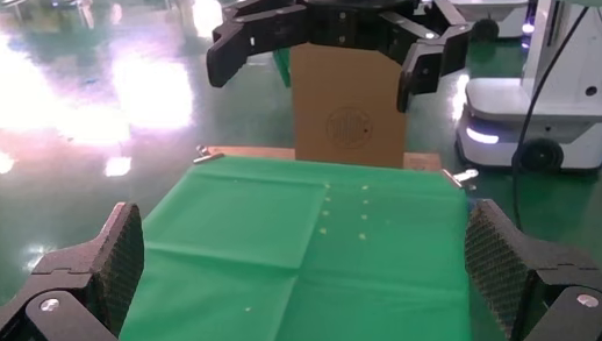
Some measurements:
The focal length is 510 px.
sensor-to-surface at (348, 255) distance = 2.8 ft
sensor-to-surface at (45, 136) distance = 9.2 ft
sensor-to-surface at (151, 132) distance = 9.4 ft
sensor-to-surface at (430, 336) distance = 2.3 ft
sensor-to-surface at (62, 91) distance = 11.0 ft
sensor-to-surface at (64, 85) distance = 11.2 ft
the surface at (1, 233) depth value = 6.8 ft
3D dist the surface at (64, 85) to the surface at (151, 132) = 3.3 ft
